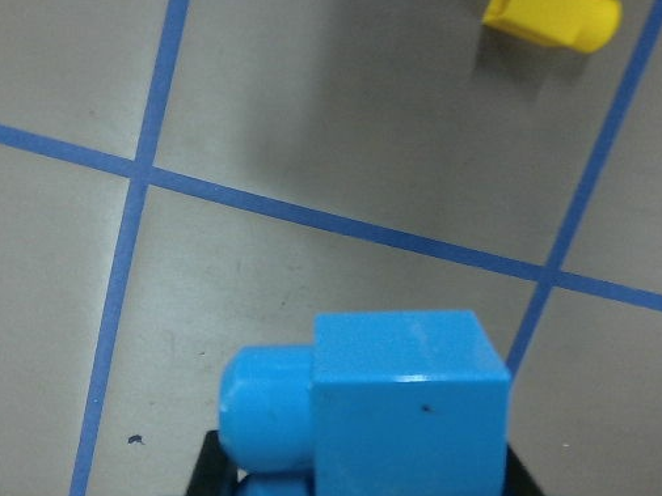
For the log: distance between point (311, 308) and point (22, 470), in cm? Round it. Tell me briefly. Straight-line distance, point (311, 308) to point (22, 470): 21 cm.
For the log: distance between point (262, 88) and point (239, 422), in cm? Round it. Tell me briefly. Straight-line distance, point (262, 88) to point (239, 422): 23 cm.
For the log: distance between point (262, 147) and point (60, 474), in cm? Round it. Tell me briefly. Straight-line distance, point (262, 147) to point (60, 474): 24 cm.
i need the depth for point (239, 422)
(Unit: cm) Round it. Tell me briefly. From the viewpoint of this photo, point (239, 422) is 12 cm away.
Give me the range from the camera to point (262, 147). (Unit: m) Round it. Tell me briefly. The range from the camera to point (262, 147) is 0.33 m.
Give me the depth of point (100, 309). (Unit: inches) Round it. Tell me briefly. Point (100, 309) has a depth from the camera of 14 in.
